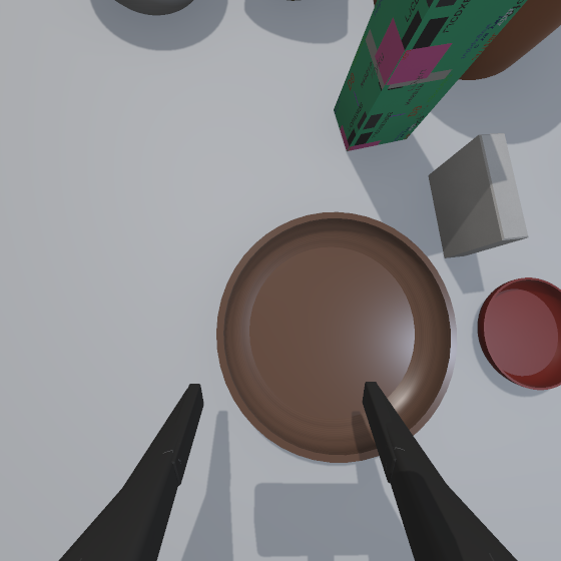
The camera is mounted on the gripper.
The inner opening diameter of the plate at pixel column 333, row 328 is 5 inches.
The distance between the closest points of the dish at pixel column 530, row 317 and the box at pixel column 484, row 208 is 1 inch.
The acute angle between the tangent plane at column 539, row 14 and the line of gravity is 4°.
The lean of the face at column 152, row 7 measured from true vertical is 28°.
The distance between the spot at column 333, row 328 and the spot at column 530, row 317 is 5 inches.
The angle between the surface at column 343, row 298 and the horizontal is 0°.
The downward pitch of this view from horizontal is 81°.
